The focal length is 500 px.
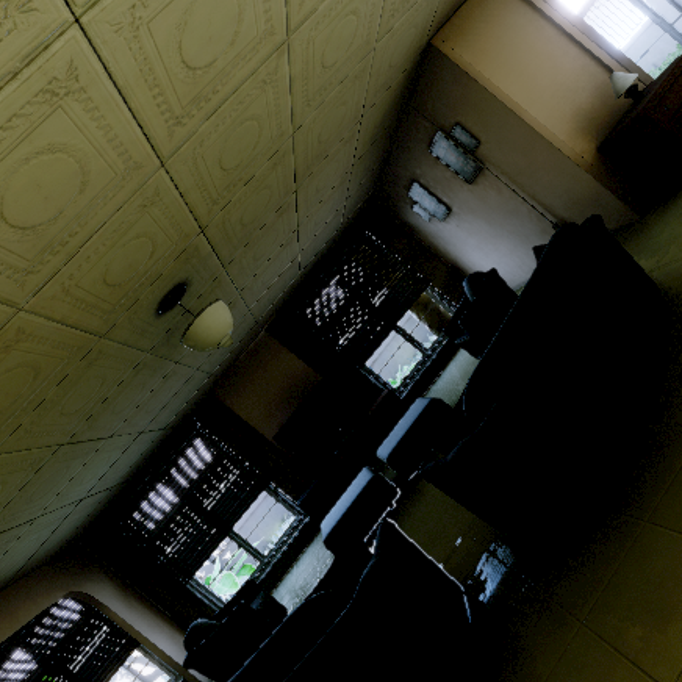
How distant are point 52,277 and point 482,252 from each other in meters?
6.41

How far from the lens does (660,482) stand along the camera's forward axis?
2.14m

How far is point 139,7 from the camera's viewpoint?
185cm

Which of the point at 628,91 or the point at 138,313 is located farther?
the point at 628,91

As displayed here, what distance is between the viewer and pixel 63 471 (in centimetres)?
484

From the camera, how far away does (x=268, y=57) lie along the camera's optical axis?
2778mm

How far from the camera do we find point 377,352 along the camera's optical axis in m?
14.9

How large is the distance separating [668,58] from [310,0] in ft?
55.0

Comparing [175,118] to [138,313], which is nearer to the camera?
[175,118]

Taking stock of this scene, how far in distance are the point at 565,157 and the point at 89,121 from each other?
447 centimetres

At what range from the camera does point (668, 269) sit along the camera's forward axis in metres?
3.56

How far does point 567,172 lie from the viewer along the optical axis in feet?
16.7

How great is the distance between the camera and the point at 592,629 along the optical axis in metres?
1.92

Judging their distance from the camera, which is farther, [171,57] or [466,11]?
[466,11]

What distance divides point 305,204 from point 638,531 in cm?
434

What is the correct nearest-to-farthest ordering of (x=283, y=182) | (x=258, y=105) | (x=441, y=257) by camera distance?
(x=258, y=105), (x=283, y=182), (x=441, y=257)

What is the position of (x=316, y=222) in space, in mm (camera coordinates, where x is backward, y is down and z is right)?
(-6380, -1501, -286)

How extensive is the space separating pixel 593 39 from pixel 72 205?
5375 mm

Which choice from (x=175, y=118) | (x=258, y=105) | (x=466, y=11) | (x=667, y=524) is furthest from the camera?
(x=466, y=11)

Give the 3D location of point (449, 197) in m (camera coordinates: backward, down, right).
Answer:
(-7.08, -2.05, 1.58)

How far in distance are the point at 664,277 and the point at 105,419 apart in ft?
16.0

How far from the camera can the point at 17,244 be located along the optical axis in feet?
7.22

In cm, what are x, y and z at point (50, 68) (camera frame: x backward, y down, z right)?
(-173, -91, -96)
